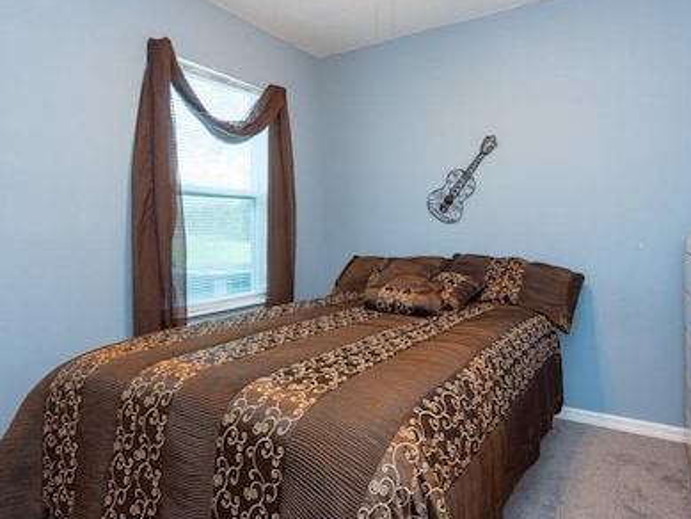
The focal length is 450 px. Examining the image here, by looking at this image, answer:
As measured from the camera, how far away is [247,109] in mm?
3150

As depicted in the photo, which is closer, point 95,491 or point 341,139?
point 95,491

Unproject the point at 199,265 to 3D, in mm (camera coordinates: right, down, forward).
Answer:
(-898, 29, 2865)

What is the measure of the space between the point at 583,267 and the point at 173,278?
2377 millimetres

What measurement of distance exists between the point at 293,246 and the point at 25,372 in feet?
5.73

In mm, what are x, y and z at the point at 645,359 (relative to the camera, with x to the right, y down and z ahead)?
(1699, 560, 2467)

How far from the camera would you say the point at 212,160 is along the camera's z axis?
292 cm

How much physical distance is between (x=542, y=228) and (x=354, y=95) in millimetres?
1802

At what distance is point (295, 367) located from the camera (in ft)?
4.74

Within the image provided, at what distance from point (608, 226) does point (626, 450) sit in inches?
47.4

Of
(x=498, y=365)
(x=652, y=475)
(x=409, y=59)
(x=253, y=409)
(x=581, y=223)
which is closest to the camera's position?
(x=253, y=409)

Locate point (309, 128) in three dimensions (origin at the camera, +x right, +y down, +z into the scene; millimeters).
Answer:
(-278, -1084, 3647)

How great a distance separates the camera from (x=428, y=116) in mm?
3136

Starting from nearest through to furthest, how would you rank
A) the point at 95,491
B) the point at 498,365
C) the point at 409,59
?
1. the point at 95,491
2. the point at 498,365
3. the point at 409,59

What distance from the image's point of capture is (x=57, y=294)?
2178 mm

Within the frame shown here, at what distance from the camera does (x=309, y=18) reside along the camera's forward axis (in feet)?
9.82

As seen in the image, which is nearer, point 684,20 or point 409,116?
point 684,20

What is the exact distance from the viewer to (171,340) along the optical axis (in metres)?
1.79

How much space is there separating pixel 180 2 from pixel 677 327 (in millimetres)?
3350

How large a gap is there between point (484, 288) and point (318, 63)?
2.36 m

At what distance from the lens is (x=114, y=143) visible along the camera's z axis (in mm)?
2341

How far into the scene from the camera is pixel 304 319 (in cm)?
221
